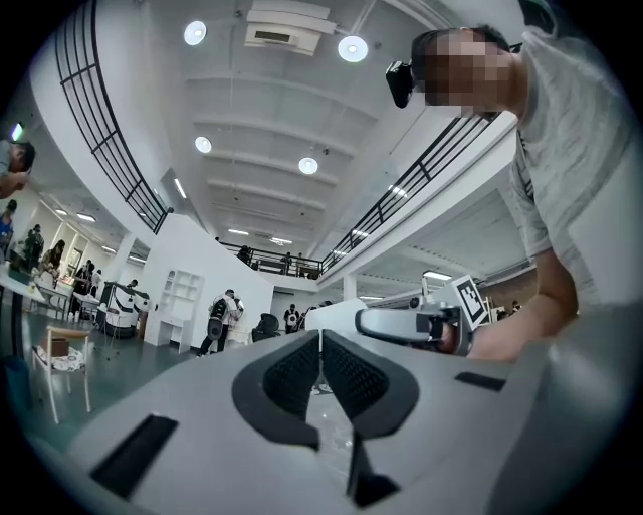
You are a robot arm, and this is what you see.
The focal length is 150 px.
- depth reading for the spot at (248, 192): 586 centimeters
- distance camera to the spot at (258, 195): 602 centimeters
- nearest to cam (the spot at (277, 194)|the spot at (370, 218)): the spot at (370, 218)
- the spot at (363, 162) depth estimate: 413 centimeters
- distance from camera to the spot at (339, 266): 418 centimeters
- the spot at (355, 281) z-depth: 373 centimeters
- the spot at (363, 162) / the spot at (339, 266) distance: 325 centimeters
